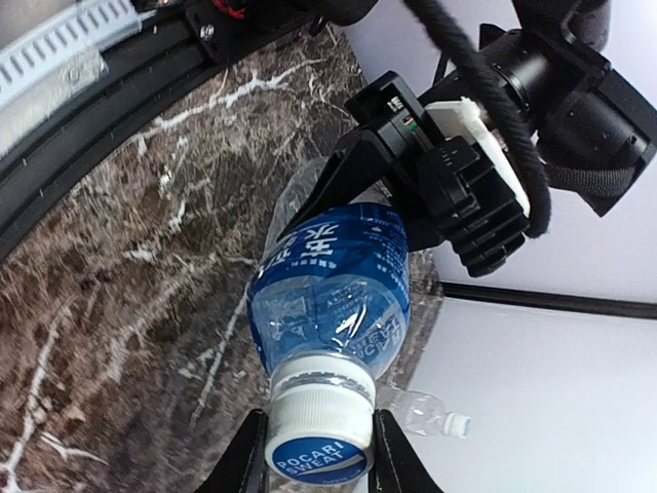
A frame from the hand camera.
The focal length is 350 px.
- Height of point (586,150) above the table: 30.6 centimeters
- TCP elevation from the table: 23.7 centimeters
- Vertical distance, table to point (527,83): 27.5 centimeters
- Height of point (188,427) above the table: 0.0 centimeters
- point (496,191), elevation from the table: 27.3 centimeters
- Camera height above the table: 29.3 centimeters
